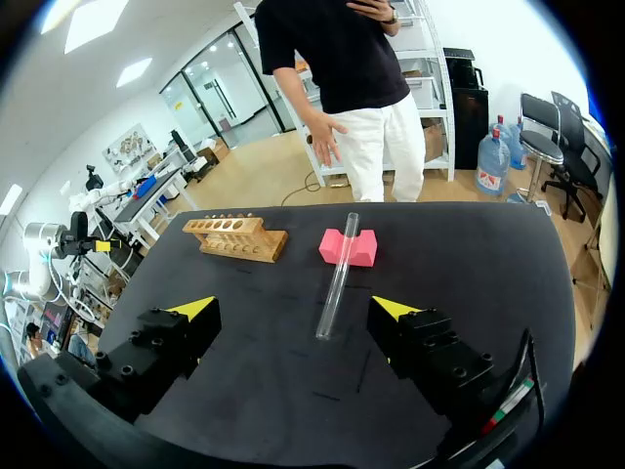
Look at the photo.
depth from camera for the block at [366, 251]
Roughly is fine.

28 cm.

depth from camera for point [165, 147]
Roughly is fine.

374 cm.

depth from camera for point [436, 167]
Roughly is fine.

128 cm.

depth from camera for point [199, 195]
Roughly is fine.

296 cm.

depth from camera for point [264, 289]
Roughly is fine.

34 cm.

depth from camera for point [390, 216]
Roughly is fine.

35 cm.

